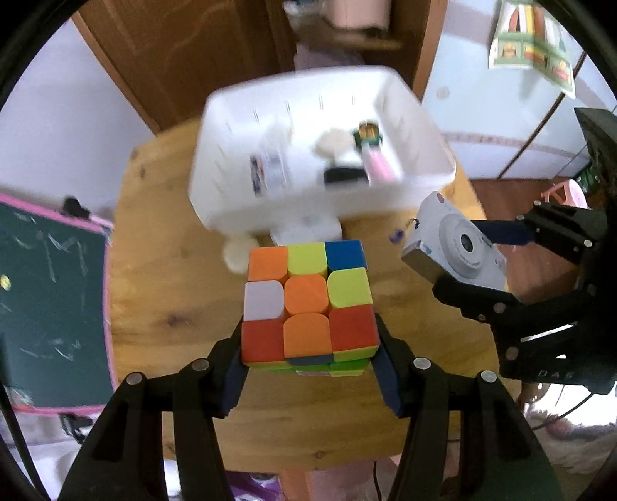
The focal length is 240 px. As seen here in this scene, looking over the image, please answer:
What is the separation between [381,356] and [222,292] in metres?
0.273

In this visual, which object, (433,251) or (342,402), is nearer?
(433,251)

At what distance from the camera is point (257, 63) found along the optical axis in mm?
875

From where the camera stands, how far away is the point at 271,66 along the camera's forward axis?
0.912m

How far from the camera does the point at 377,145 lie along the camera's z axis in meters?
0.335

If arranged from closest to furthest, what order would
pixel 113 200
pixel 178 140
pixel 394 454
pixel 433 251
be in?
pixel 433 251 < pixel 394 454 < pixel 178 140 < pixel 113 200

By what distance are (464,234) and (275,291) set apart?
0.133 metres

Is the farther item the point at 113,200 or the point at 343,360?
the point at 113,200

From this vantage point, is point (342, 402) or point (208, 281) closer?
point (342, 402)

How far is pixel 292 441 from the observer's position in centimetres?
24.9

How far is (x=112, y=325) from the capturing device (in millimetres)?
315

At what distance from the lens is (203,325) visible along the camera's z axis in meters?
0.303

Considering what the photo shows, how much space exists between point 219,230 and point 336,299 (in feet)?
0.792

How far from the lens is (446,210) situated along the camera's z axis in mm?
147

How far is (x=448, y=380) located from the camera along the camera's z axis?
2.55 inches

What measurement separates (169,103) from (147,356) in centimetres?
134.2

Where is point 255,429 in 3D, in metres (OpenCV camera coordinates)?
(-0.073, 0.234, 0.257)

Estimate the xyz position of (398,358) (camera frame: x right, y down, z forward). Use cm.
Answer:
(3.3, 3.7, 7.8)

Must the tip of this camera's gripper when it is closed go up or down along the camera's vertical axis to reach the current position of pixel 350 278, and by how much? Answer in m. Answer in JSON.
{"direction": "up", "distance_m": 0.026}

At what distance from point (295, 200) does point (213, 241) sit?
158 mm

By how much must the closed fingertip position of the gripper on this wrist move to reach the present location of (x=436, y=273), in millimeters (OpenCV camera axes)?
(83, -25, 7)

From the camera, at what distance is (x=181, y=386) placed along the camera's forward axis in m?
0.060

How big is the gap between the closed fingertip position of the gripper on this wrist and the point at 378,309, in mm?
184

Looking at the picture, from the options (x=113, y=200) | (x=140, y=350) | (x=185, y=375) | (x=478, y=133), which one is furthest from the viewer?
(x=113, y=200)

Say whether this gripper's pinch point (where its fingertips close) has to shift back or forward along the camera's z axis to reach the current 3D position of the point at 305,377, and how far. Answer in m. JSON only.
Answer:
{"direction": "forward", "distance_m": 0.143}

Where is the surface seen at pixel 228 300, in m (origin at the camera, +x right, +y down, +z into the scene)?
(-0.111, 0.058, 0.310)

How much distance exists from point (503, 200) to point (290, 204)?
1381 mm
